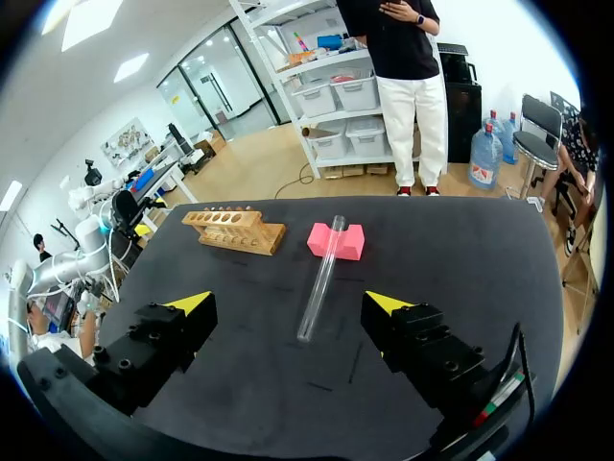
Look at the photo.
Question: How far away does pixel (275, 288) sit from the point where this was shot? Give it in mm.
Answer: 326 mm

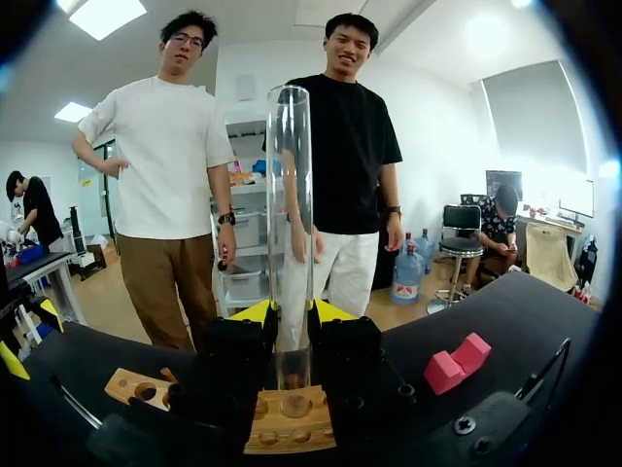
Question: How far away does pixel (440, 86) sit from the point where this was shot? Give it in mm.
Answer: 1597 mm

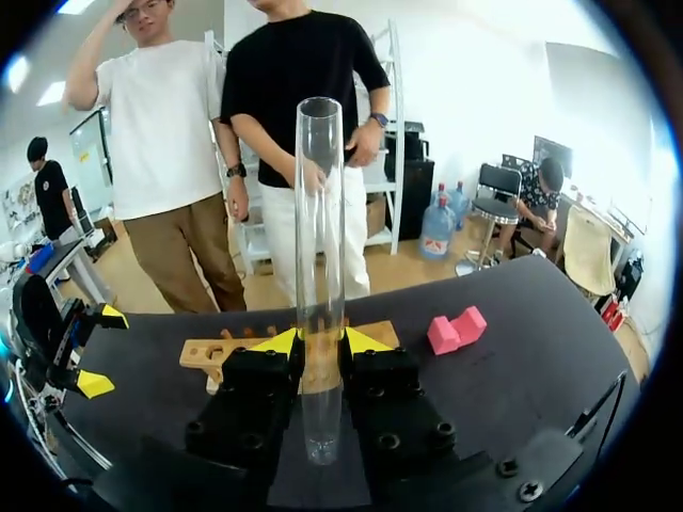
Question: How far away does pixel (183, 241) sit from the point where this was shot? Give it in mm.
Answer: 673 mm

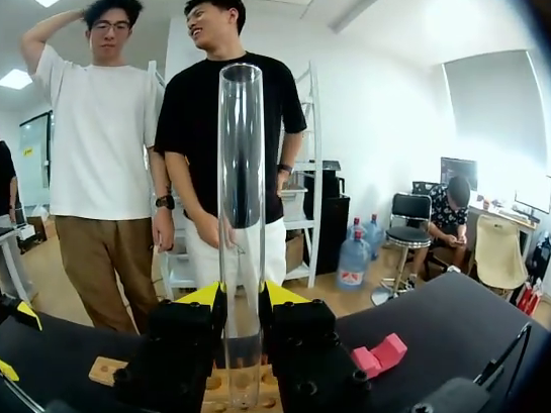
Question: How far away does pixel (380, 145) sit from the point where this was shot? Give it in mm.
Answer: 2060 mm

